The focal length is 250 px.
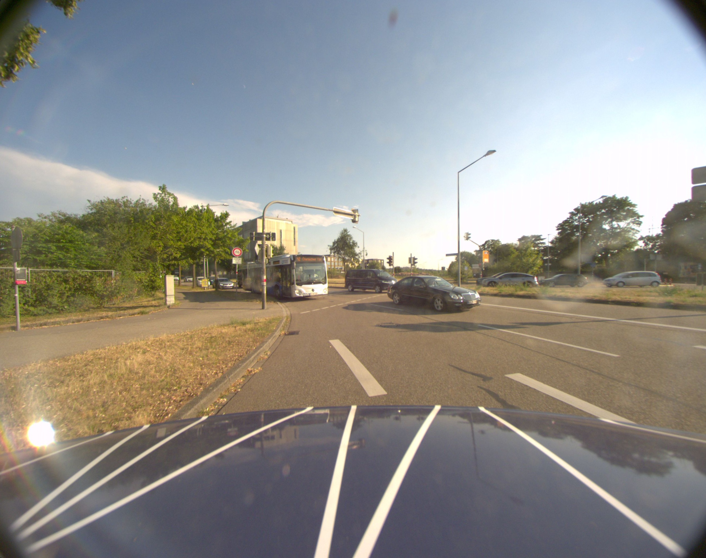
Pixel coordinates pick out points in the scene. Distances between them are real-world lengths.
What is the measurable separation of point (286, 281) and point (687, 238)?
66.4m

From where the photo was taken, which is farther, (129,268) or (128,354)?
(129,268)

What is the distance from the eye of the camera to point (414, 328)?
7904 millimetres

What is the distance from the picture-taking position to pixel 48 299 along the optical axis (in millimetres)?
10095

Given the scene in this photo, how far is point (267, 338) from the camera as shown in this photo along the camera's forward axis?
20.5 ft

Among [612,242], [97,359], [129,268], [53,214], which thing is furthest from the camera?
[612,242]

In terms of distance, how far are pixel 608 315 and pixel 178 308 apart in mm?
18482

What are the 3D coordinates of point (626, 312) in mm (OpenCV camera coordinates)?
(10364, 1182, 9429)

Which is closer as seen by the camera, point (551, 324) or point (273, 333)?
point (273, 333)

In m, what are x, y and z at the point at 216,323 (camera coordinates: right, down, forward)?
(-4.85, 1.46, 8.74)

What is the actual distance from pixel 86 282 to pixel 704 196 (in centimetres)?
2551

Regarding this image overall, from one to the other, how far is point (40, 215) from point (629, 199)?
94.3 m

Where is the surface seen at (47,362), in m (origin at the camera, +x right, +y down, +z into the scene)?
(-5.92, 1.55, 4.79)

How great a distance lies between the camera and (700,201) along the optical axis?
8.52 metres

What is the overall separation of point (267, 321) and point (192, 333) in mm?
2349

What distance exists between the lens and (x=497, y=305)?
1220cm

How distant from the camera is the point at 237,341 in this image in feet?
20.2

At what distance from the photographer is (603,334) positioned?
6.53m

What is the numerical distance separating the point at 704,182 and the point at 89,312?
24842mm

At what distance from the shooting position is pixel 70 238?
1315cm

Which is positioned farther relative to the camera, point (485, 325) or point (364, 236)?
point (364, 236)

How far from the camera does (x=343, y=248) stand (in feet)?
155

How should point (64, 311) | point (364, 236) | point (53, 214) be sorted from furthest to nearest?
point (364, 236)
point (53, 214)
point (64, 311)
